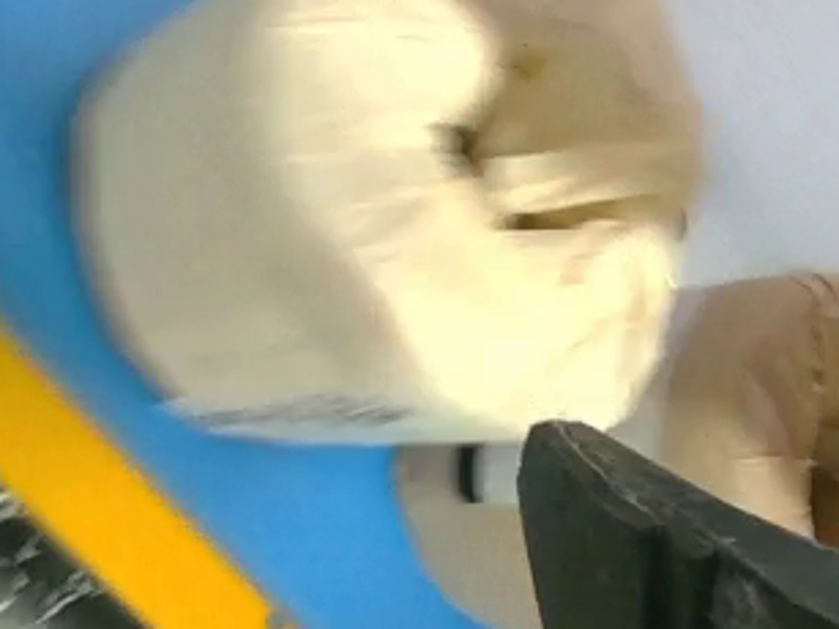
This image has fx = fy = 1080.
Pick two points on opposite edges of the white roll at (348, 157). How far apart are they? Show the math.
Real size ≈ 14.0 cm
Edges: (80, 157), (698, 157)
Apparent size = 698 - 80 = 618 px
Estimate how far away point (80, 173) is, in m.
0.270
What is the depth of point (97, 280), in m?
0.274
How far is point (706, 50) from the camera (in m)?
0.554
